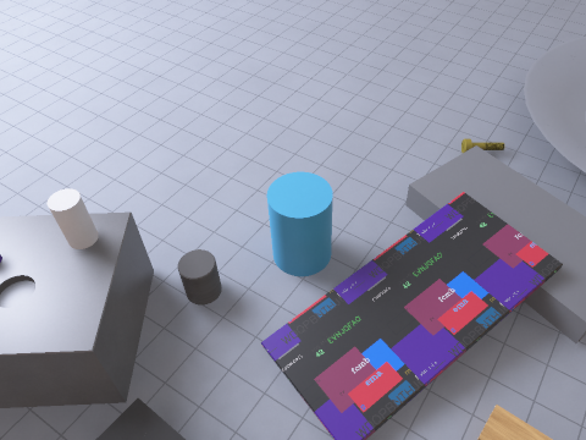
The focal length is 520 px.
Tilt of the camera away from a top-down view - 43°
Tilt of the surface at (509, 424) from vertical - 90°
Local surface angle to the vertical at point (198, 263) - 90°
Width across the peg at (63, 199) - 0.014 meters
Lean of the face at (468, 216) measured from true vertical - 82°
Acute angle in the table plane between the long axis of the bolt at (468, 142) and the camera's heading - 86°
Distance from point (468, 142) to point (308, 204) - 0.157 meters
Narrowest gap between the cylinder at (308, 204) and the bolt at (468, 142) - 0.128 meters
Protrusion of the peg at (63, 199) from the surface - 0.027 meters
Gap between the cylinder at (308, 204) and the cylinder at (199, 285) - 0.034 meters
